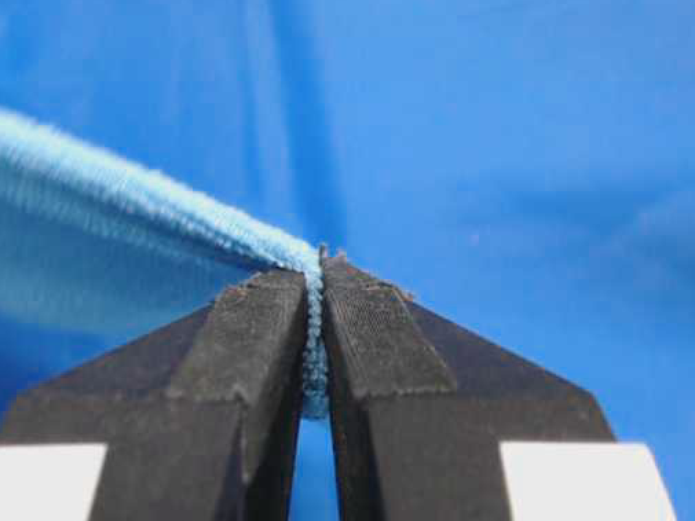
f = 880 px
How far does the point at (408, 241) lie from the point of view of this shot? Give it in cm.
33.5cm

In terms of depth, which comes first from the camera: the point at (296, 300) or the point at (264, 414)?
the point at (264, 414)

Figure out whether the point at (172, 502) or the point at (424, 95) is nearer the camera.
the point at (172, 502)

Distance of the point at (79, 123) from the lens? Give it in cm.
33.4cm

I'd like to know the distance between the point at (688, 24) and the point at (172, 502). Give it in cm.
35.6cm

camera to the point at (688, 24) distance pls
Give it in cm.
37.1cm

